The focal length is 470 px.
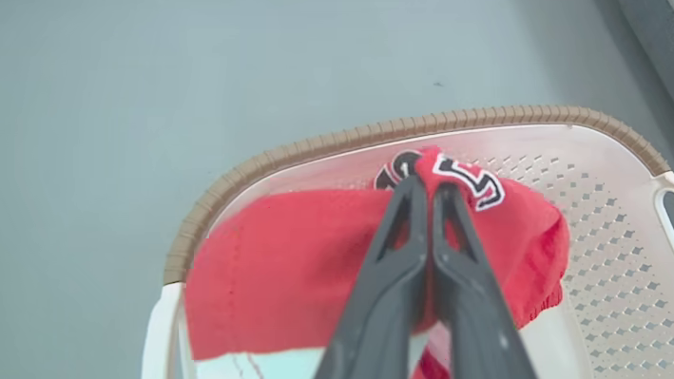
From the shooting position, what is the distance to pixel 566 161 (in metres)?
0.308

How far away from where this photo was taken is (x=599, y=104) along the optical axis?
452mm

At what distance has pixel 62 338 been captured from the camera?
1.138ft

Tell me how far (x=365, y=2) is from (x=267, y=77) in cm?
13.5

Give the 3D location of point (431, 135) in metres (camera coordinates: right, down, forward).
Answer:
(0.055, -0.031, 0.261)

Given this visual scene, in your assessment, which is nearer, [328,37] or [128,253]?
[128,253]

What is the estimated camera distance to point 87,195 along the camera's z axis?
38.3cm

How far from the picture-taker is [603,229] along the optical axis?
313 mm

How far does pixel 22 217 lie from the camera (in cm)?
37.4

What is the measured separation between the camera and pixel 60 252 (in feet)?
1.204

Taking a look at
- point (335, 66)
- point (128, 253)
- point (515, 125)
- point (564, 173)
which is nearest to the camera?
point (515, 125)

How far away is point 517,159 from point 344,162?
133 mm

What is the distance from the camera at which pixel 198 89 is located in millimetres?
421

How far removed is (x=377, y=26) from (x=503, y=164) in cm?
22.4

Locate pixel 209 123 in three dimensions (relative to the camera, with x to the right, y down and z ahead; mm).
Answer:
(-104, -56, 412)

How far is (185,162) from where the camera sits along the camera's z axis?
1.305 feet

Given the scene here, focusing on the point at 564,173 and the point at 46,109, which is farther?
the point at 46,109

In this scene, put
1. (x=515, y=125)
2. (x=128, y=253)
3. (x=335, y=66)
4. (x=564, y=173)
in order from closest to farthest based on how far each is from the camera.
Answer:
(x=515, y=125)
(x=564, y=173)
(x=128, y=253)
(x=335, y=66)

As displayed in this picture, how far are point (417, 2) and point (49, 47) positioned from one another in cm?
33.8

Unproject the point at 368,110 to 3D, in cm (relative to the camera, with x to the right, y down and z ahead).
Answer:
(3.1, -7.3, 42.9)

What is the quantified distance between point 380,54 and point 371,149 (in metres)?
0.227

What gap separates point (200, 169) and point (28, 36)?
0.620 ft
